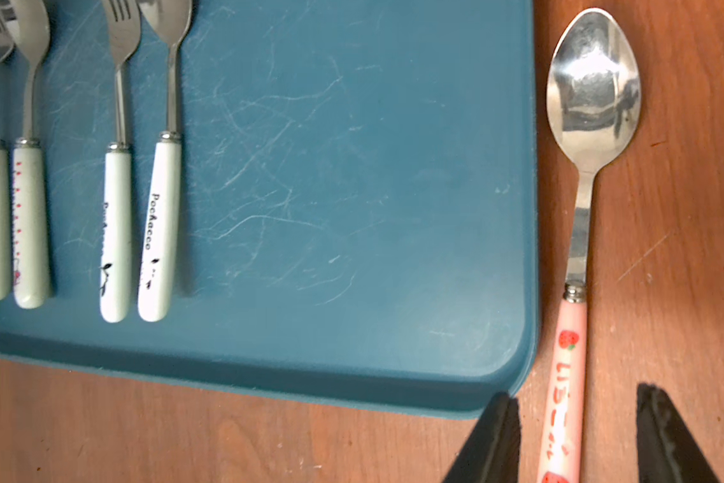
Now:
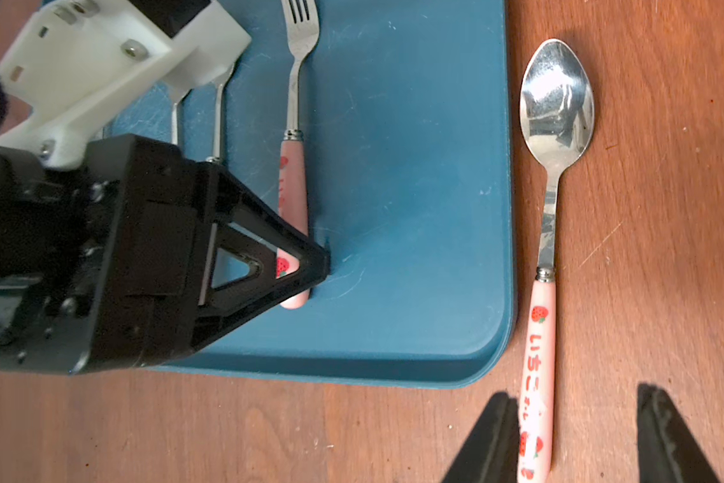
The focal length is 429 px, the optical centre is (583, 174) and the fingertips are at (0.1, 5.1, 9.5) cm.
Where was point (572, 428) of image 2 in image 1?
[601, 464]
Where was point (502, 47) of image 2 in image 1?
[528, 16]
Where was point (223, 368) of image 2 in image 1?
[190, 378]
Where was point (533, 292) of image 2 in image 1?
[560, 313]
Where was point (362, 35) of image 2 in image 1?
out of view
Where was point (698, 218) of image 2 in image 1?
out of view
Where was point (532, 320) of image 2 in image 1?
[559, 345]
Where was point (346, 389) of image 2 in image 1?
[335, 407]
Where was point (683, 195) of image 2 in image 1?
out of view
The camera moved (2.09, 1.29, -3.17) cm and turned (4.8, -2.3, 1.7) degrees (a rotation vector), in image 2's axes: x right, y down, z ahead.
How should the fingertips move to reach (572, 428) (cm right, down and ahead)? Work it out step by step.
Same point in image 1: (601, 464)
Lens distortion: small
Corrected for the turn = (601, 464) rotated by (-4.8, 2.3, -1.7) degrees = (630, 520)
Shift in y = 520 - 428 = 92 px
Pixels from centre = 520 - 174 = 346 px
Depth = (focal length * move down - pixels from centre * move ahead) / shift = (429 * 1.29 - 346 * (-3.17)) / 92 = (553.41 - (-1096.82)) / 92 = 1650.23 / 92 = 17.9 cm
Right of the camera ≈ -0.4 cm
Down from the camera ≈ 9.9 cm
Offset = (right, down, depth) - fingertips = (-0.4, 9.9, 17.9) - (0.1, 5.1, 9.5) = (-0.5, 4.8, 8.4) cm
If I closed now, would that point be between the fingertips? no
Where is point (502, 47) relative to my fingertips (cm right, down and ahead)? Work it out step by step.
Same point in image 1: (528, 16)
Lens distortion: small
Corrected for the turn = (528, 16) rotated by (-4.8, 2.3, -1.7) degrees = (543, 58)
Shift in x = 543 - 502 = 41 px
Pixels from centre = 543 - 583 = -40 px
Depth = (focal length * move right - pixels from centre * move ahead) / shift = (429 * 2.09 - (-40) * (-3.17)) / 41 = (896.61 - 126.8) / 41 = 769.81 / 41 = 18.8 cm
Right of the camera ≈ -3.5 cm
Down from the camera ≈ -5.2 cm
Offset = (right, down, depth) - fingertips = (-3.5, -5.2, 18.8) - (0.1, 5.1, 9.5) = (-3.6, -10.3, 9.3) cm
If I closed now, would that point be between the fingertips? no
